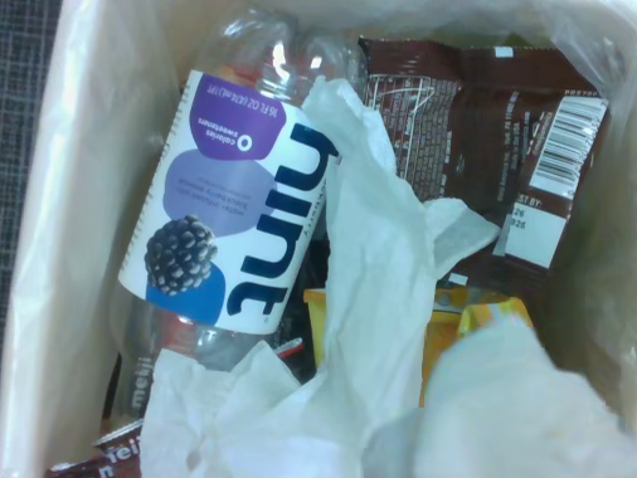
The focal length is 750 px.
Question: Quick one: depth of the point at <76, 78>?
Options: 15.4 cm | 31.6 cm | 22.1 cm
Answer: 31.6 cm

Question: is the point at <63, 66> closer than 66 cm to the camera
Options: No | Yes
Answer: Yes

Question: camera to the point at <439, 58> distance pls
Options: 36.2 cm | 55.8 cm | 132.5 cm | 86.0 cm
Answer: 36.2 cm

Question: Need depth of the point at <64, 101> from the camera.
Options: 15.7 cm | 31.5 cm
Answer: 31.5 cm

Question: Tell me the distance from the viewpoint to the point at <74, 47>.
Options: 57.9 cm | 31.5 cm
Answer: 31.5 cm

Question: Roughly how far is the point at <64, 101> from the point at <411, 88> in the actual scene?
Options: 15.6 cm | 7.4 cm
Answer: 15.6 cm

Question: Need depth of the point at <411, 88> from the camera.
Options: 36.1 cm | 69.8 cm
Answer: 36.1 cm

